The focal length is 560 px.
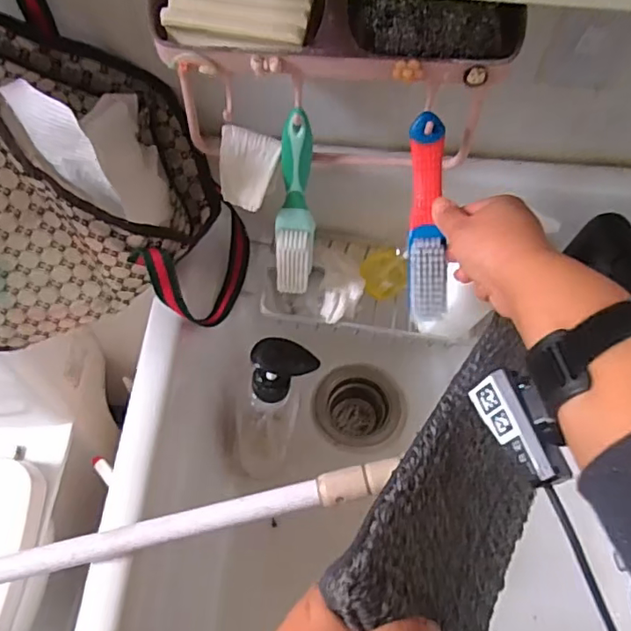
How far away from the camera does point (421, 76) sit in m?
0.38

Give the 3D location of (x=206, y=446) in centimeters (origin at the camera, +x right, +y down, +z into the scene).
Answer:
(-10.4, 12.5, 53.7)

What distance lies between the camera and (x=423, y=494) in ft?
1.04

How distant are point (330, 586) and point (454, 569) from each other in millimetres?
91

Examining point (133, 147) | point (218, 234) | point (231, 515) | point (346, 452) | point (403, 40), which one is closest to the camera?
point (403, 40)

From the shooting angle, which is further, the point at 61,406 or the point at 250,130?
the point at 61,406

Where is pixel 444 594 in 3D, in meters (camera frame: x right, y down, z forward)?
(0.071, 0.153, 0.308)

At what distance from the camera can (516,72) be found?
0.48 m

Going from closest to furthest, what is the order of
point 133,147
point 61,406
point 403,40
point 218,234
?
1. point 403,40
2. point 133,147
3. point 218,234
4. point 61,406

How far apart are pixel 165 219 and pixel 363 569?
36.9cm

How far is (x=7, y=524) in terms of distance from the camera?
750 mm

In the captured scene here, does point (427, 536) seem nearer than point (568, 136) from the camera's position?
Yes

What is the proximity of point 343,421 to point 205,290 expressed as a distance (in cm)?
31.3

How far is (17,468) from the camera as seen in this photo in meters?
0.78

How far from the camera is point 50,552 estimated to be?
40.7 centimetres

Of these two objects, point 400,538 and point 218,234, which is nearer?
point 400,538

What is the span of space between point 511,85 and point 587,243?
0.502 feet

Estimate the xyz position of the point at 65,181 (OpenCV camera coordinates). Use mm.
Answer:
(-181, -97, 408)

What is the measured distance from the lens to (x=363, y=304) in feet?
2.00

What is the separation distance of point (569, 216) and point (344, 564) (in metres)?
0.43

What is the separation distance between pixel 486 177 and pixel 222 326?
0.31 m

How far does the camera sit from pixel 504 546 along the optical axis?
0.36 m

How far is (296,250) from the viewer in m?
0.50
